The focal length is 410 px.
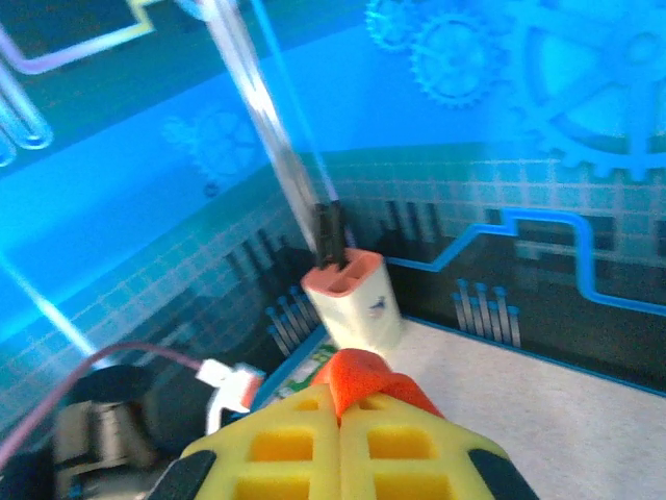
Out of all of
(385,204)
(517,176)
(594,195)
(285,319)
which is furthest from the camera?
(285,319)

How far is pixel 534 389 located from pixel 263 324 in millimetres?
545

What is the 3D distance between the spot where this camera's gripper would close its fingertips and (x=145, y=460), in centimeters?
31.4

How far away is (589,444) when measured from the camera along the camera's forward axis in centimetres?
57.5

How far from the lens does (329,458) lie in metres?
0.061

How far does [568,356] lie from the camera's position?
691mm

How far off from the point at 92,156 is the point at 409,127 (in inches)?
19.51

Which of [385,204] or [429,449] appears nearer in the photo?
[429,449]

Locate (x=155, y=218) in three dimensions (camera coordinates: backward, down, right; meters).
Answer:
(-0.709, -0.063, -0.313)

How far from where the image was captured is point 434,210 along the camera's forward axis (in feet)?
2.316

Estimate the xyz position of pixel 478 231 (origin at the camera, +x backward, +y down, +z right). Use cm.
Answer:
(-66.8, -3.7, 23.6)

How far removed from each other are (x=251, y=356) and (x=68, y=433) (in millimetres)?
595

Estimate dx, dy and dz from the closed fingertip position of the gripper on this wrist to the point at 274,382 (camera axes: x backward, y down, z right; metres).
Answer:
(-0.803, 0.248, -0.134)

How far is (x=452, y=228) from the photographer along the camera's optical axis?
70.1 centimetres

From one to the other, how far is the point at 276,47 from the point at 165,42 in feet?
0.604

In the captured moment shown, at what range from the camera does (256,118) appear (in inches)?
31.95

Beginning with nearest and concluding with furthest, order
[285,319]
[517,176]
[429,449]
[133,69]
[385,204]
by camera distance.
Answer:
1. [429,449]
2. [517,176]
3. [133,69]
4. [385,204]
5. [285,319]

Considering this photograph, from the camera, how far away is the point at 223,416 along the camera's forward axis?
0.376 m

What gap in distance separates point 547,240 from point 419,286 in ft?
1.004

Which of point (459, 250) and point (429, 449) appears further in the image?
point (459, 250)

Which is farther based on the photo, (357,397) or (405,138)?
(405,138)

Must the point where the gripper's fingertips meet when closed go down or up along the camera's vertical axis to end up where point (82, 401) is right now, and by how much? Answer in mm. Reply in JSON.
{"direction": "down", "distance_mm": 78}

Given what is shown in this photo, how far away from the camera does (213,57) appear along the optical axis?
2.417 feet

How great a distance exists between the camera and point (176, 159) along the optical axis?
0.719 meters

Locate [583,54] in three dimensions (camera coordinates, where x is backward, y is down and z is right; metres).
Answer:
(-0.432, -0.214, 0.267)

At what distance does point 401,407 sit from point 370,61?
2.045ft

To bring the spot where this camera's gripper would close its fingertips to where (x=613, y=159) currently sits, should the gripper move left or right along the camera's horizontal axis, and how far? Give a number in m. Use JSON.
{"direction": "right", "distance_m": 0.326}
